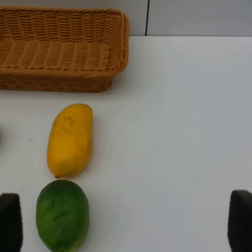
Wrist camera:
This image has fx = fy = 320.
Width-wise, the mango @ (x=70, y=139) comes in at 58 mm.
